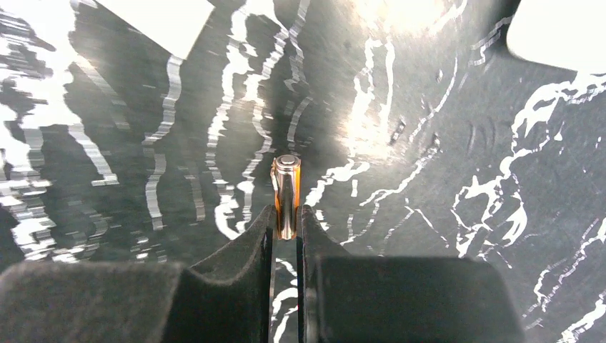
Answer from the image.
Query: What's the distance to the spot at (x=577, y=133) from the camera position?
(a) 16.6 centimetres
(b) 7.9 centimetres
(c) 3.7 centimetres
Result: a
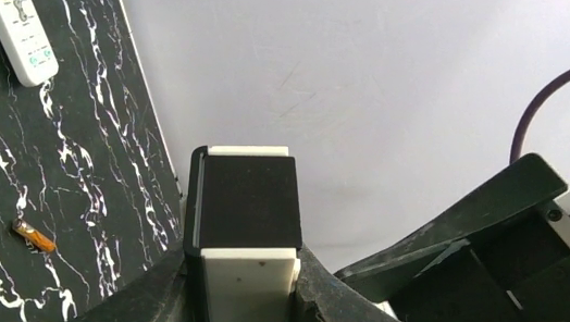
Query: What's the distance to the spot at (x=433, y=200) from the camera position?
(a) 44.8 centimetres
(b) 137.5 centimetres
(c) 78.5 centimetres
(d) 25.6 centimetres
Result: c
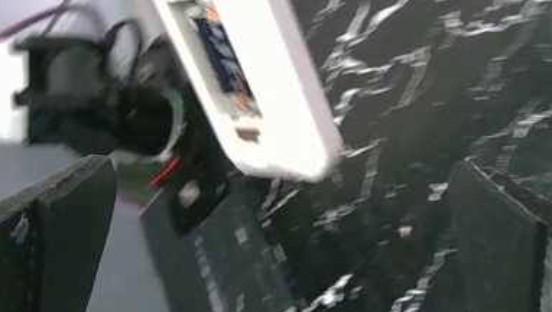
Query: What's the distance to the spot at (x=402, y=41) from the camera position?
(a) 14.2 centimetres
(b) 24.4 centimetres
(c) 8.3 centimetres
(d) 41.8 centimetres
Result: d
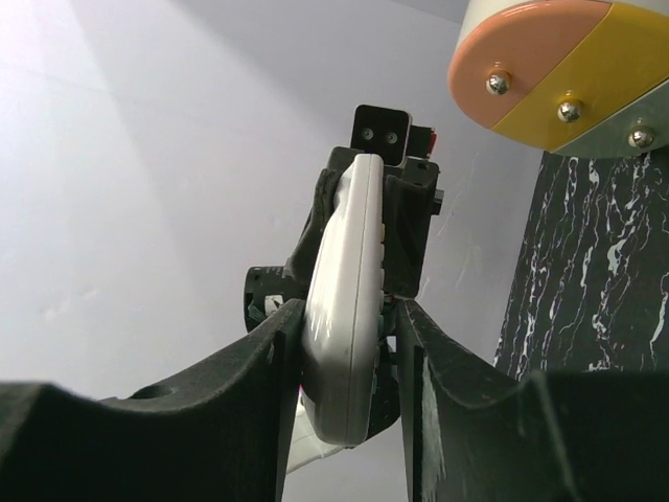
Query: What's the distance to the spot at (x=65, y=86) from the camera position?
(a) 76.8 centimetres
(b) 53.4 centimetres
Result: a
